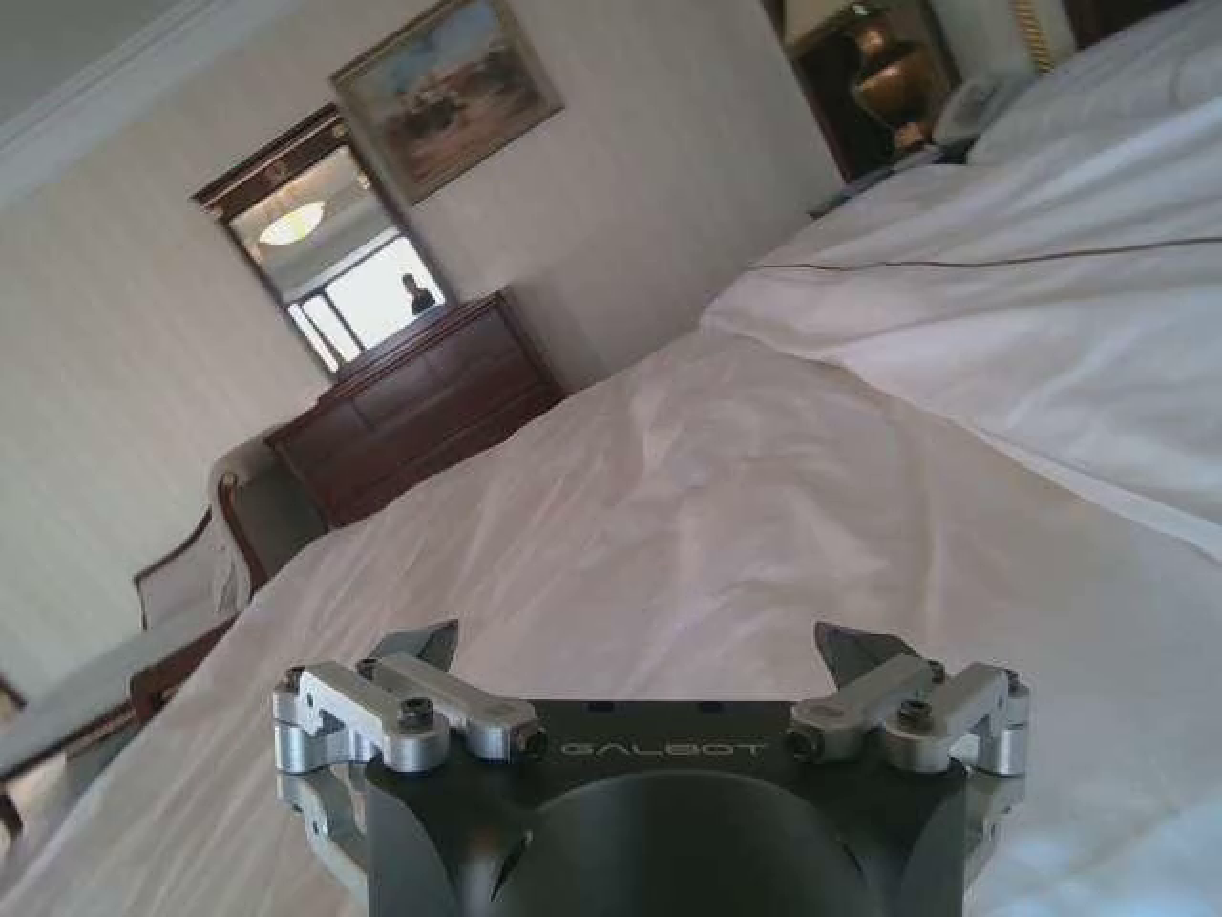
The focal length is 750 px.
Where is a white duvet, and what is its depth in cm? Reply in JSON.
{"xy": [842, 453], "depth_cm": 66.7}
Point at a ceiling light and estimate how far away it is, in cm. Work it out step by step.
Pixel: (291, 228)
Opposite edges: (262, 241), (324, 211)
Apparent size = sqrt((324 - 262)^2 + (241 - 211)^2) = 69 px
True size: about 30.2 cm
Depth = focal length * true size / apparent size = 750 * 30.2 / 69 = 328.3 cm
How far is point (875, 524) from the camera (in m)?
0.54
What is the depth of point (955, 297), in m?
0.64
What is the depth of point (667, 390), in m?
1.12
